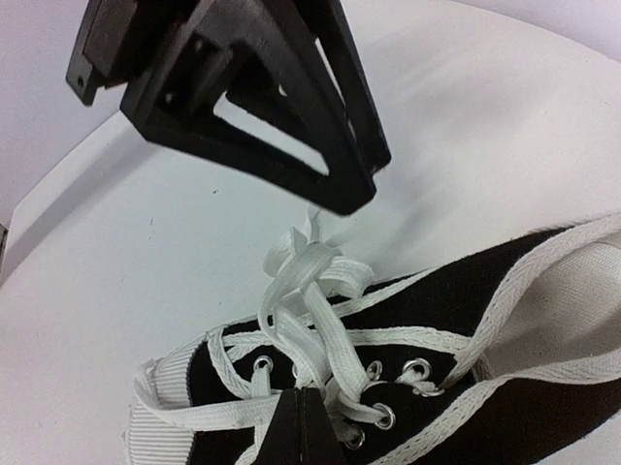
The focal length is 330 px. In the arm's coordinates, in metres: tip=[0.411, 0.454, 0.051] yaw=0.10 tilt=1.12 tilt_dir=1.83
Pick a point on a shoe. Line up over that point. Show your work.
Shoe: at (525, 315)
Spot straight below the gripper: (339, 415)
Offset right in the image ≈ 0.091 m
Offset up in the image ≈ 0.029 m
Image right, in the arm's axes = (cos(yaw), sin(yaw)) = (cos(0.10), sin(0.10)) = (0.995, 0.100)
Image up, in the arm's axes = (-sin(yaw), cos(yaw)) = (-0.100, 0.995)
Move = offset right × image right + offset up × image up = 0.091 × (0.995, 0.100) + 0.029 × (-0.100, 0.995) = (0.088, 0.038) m
Goal = tip + move = (0.411, 0.454) + (0.088, 0.038) = (0.499, 0.492) m
Distance to move = √(0.088² + 0.038²) = 0.096 m
Already lined up (within 0.02 m)? 0.096 ≥ 0.02, so no
